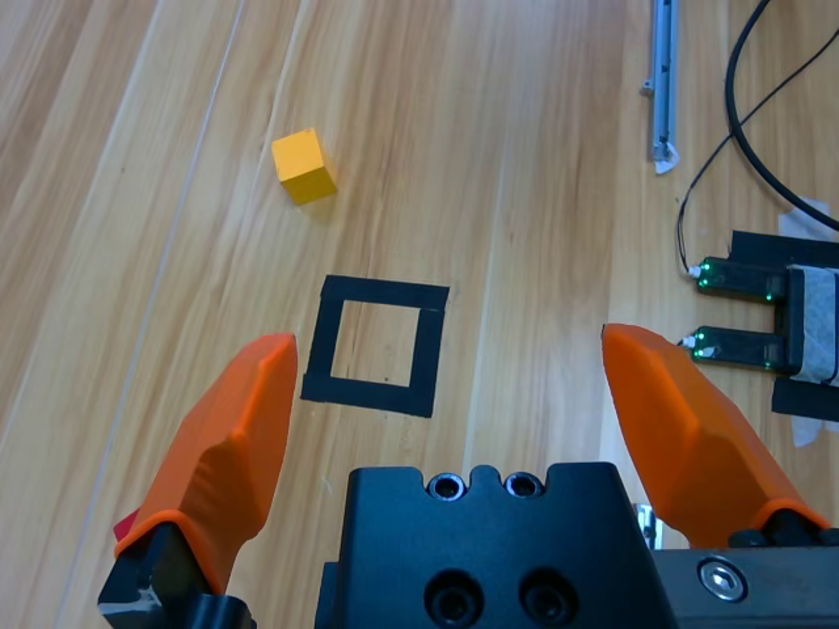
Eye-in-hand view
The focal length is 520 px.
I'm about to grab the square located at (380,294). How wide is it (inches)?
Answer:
Best guess: 4.0 in.
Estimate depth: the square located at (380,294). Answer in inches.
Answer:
Roughly 16.1 in from the viewpoint.
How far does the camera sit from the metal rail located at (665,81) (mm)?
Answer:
Roughly 409 mm from the viewpoint.
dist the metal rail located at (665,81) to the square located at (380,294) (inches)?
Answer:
roughly 11.2 in
